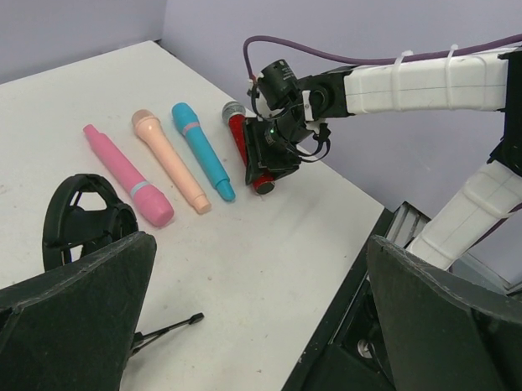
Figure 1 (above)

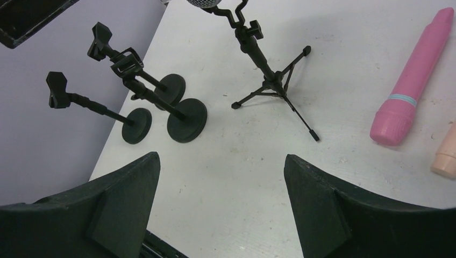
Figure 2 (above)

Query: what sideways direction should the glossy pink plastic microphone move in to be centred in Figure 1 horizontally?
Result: right
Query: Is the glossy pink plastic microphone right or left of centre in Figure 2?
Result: right
